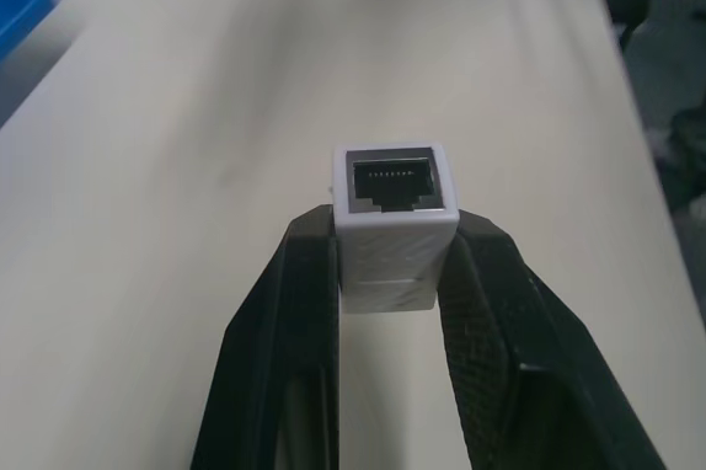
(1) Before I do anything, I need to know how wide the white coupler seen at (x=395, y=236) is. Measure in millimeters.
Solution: About 20 mm, judging by the image.
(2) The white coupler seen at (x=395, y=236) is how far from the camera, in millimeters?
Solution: That's 82 mm.
